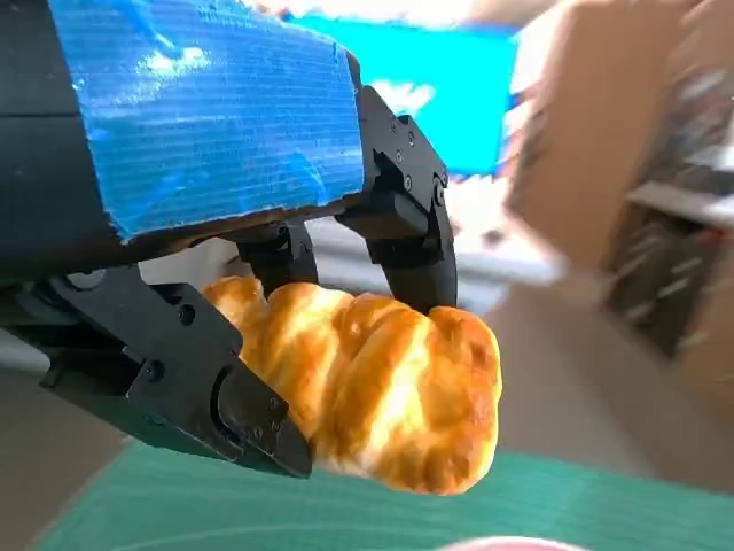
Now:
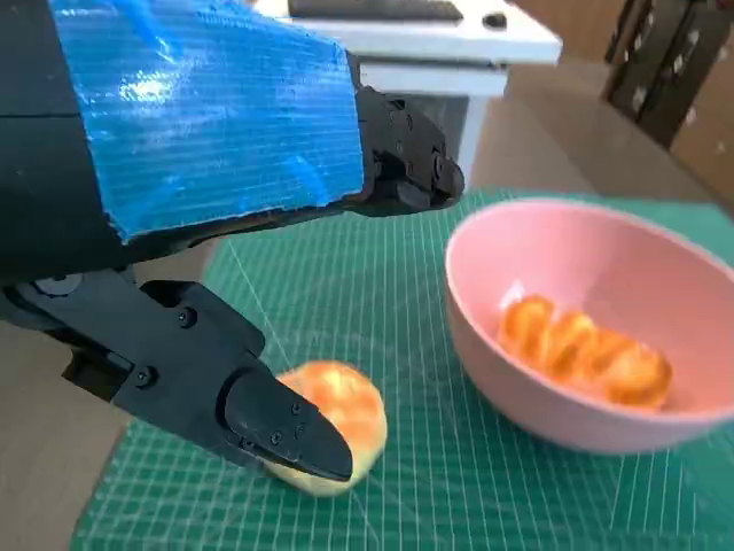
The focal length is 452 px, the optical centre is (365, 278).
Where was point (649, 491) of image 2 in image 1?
out of view
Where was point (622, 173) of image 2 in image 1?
[632, 388]
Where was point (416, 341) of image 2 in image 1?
out of view
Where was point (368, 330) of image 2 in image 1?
out of view
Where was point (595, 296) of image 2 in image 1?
out of view
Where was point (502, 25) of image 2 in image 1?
[503, 239]
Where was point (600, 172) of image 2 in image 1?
[609, 384]
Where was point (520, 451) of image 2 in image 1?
out of view
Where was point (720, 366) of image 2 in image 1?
out of view
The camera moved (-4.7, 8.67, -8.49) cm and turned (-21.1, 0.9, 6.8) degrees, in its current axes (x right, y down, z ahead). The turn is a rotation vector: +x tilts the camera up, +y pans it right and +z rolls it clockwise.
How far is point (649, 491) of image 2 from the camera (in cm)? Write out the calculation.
Same point in image 1: out of view, so can't triangulate
Depth ≈ 27.2 cm
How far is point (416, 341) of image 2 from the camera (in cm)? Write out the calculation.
Same point in image 1: out of view, so can't triangulate
Depth ≈ 35.5 cm
